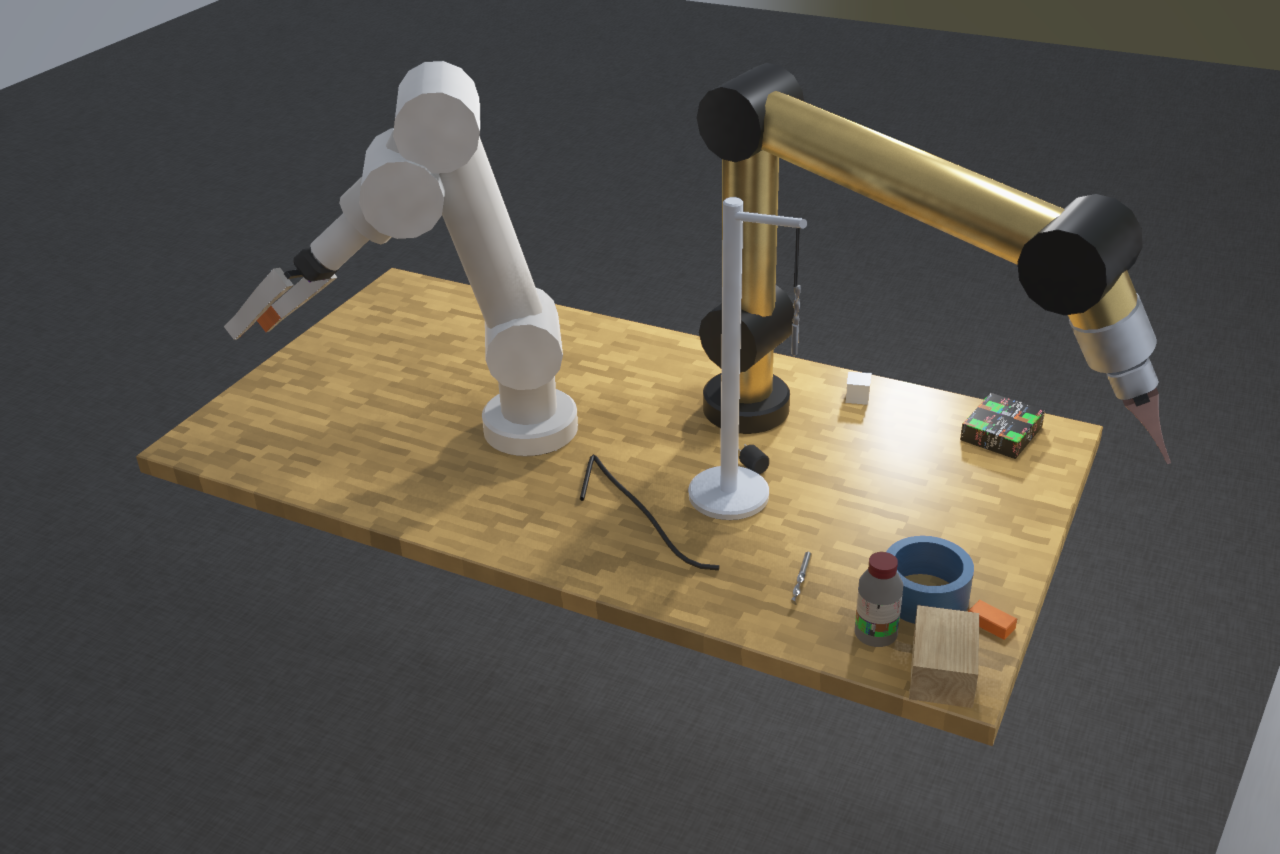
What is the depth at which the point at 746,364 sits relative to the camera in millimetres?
1706

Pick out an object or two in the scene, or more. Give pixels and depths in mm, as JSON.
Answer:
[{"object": "plug", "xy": [754, 458], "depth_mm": 1679}]

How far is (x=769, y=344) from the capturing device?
170.9 cm

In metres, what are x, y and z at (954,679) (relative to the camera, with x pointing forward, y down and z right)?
(1.335, 0.256, 0.318)

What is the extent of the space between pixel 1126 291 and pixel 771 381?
559 millimetres

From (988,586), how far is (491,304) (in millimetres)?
684

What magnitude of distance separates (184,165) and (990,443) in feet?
12.721

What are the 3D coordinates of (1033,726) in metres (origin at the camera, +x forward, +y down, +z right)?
(2.479, 0.563, 0.740)

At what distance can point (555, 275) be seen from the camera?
4.029 m

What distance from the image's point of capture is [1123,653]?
2632mm

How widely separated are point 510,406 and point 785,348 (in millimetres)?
2001

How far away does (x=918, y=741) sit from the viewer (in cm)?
245.6

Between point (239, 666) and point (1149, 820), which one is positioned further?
point (239, 666)

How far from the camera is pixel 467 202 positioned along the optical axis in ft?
5.099

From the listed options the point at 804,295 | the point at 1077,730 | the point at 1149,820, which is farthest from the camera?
the point at 804,295

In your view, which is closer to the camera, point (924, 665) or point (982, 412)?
point (924, 665)

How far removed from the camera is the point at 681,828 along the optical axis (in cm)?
230.6

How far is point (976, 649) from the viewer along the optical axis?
135.4cm
